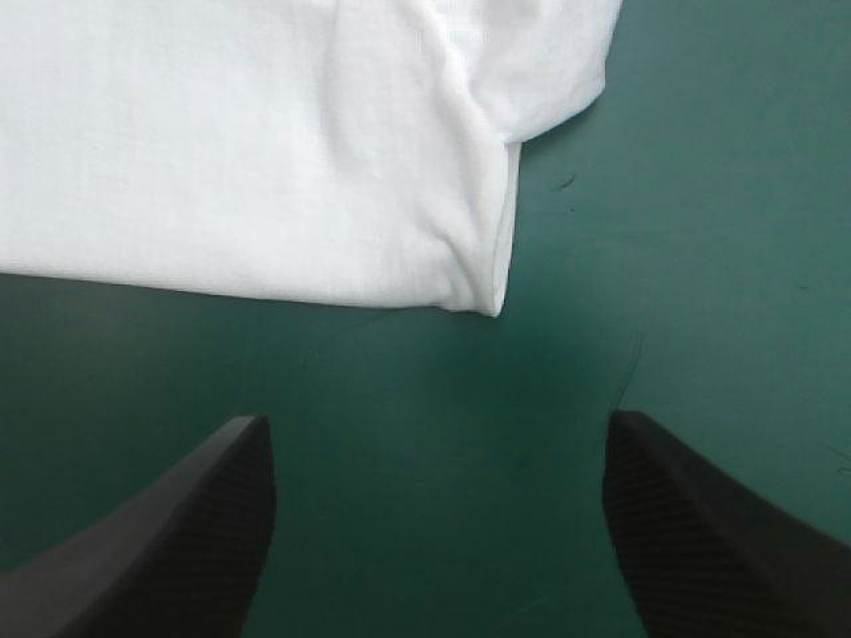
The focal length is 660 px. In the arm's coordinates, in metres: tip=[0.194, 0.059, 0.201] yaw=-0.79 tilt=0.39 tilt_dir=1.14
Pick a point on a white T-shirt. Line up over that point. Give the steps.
White T-shirt: pixel (273, 149)
Spot straight below the gripper: (473, 376)
Offset right in the picture ~ -0.077 m
Offset up in the picture ~ 0.083 m
Picture right, in the arm's axes = (cos(yaw), sin(yaw)) = (cos(-0.79), sin(-0.79)) = (0.704, -0.710)
Picture up, in the arm's axes = (-sin(yaw), cos(yaw)) = (0.710, 0.704)
Move = offset right * picture right + offset up * picture up = -0.077 * (0.704, -0.710) + 0.083 * (0.710, 0.704) = (0.005, 0.113) m
Goal = tip + move = (0.194, 0.059) + (0.005, 0.113) = (0.199, 0.172) m
Length of the move = sqrt(0.005**2 + 0.113**2) = 0.113 m
Already lined up (within 0.02 m)? 0.113 >= 0.02, so no
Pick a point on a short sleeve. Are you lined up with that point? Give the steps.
Short sleeve: pixel (533, 53)
Spot straight below the gripper: (473, 376)
Offset right in the picture ~ 0.019 m
Offset up in the picture ~ 0.108 m
Picture right, in the arm's axes = (cos(yaw), sin(yaw)) = (cos(-0.79), sin(-0.79)) = (0.704, -0.710)
Picture up, in the arm's axes = (-sin(yaw), cos(yaw)) = (0.710, 0.704)
Move = offset right * picture right + offset up * picture up = 0.019 * (0.704, -0.710) + 0.108 * (0.710, 0.704) = (0.090, 0.063) m
Goal = tip + move = (0.194, 0.059) + (0.090, 0.063) = (0.284, 0.122) m
Length of the move = sqrt(0.090**2 + 0.063**2) = 0.110 m
Lined up (within 0.02 m)? 0.110 >= 0.02, so no
